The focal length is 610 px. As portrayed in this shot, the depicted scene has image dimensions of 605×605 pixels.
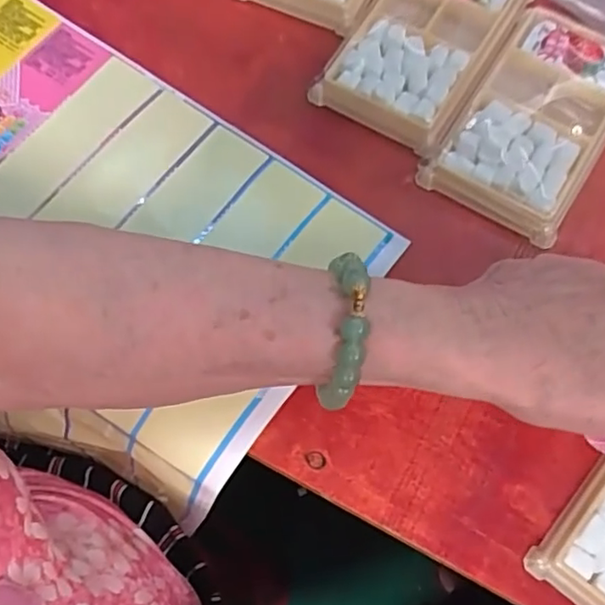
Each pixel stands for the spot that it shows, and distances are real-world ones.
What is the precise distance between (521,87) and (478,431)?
200 mm

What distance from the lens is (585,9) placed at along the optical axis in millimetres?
379

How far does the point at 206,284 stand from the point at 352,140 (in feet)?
0.615

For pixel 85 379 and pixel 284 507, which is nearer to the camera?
pixel 85 379

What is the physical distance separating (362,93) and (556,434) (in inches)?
8.39

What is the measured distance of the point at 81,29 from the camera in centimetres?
39.3

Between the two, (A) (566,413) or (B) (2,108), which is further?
(B) (2,108)

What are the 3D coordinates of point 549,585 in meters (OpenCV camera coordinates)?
(0.112, 0.128, 0.258)

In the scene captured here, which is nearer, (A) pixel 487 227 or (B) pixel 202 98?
(A) pixel 487 227

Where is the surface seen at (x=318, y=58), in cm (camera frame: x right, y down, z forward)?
(1.0, -13.9, 37.9)

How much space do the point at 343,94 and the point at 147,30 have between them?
0.130m

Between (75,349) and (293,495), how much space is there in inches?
30.41

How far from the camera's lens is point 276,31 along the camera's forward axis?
1.290 feet

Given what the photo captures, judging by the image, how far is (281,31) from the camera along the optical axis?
394 mm

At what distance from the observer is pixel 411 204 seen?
0.348m

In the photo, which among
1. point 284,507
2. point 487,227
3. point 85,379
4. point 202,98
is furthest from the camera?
point 284,507

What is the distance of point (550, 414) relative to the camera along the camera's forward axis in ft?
0.718

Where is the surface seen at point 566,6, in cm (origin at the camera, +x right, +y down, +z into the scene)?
(15.4, -16.9, 38.3)

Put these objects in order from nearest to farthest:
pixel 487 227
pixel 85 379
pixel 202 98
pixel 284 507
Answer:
pixel 85 379, pixel 487 227, pixel 202 98, pixel 284 507

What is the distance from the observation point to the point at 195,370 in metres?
0.213

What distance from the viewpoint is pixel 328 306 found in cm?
21.2

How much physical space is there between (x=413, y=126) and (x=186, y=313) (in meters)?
0.204

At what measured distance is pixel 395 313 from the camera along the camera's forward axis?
21.4 centimetres
